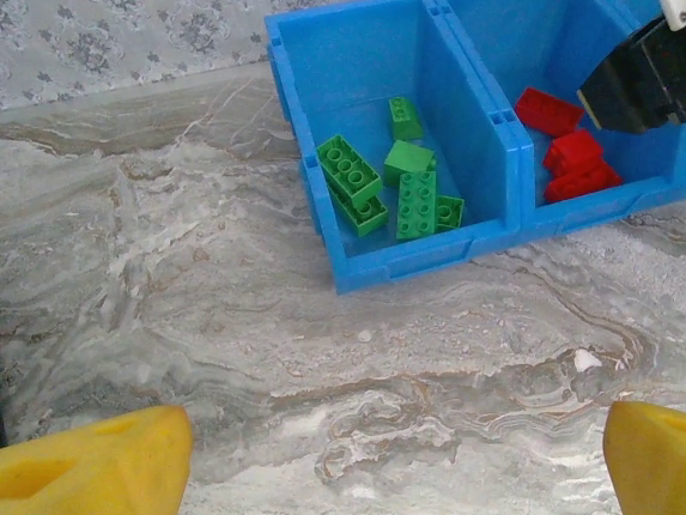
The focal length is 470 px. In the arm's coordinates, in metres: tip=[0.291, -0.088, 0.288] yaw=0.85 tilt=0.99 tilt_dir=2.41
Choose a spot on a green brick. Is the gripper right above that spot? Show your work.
Green brick: pixel (350, 174)
Where the gripper would land: (389, 505)
Error right in the picture ≈ -0.037 m
Error up in the picture ≈ 0.251 m
Picture right, in the arm's axes = (cos(yaw), sin(yaw)) = (cos(0.85), sin(0.85)) = (0.660, 0.751)
Picture up, in the arm's axes = (-sin(yaw), cos(yaw)) = (-0.751, 0.660)
Move = error right · picture right + error up · picture up = -0.037 · (0.660, 0.751) + 0.251 · (-0.751, 0.660) = (-0.213, 0.138) m
New position = tip + move = (0.291, -0.088) + (-0.213, 0.138) = (0.078, 0.050) m
Length of the move = √((-0.213)² + 0.138²) = 0.254 m
Lined up (within 0.02 m)? 0.254 ≥ 0.02, so no
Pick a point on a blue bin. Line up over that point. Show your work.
Blue bin: pixel (459, 48)
Where the gripper would land: (389, 505)
Error right in the picture ≈ 0.055 m
Error up in the picture ≈ 0.330 m
Picture right, in the arm's axes = (cos(yaw), sin(yaw)) = (cos(0.85), sin(0.85)) = (0.660, 0.751)
Picture up, in the arm's axes = (-sin(yaw), cos(yaw)) = (-0.751, 0.660)
Move = error right · picture right + error up · picture up = 0.055 · (0.660, 0.751) + 0.330 · (-0.751, 0.660) = (-0.212, 0.259) m
New position = tip + move = (0.291, -0.088) + (-0.212, 0.259) = (0.079, 0.171) m
Length of the move = √((-0.212)² + 0.259²) = 0.335 m
Already lined up (within 0.02 m)? 0.335 ≥ 0.02, so no
